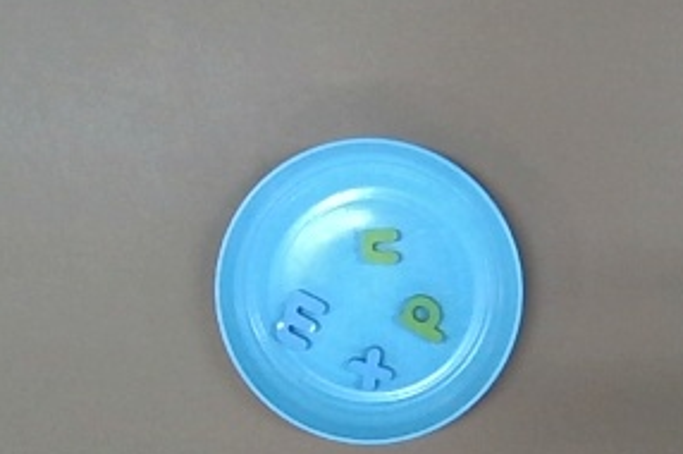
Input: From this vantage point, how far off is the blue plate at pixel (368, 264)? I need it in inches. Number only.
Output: 24.3
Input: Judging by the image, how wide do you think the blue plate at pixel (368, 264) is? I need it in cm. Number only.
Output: 19.9
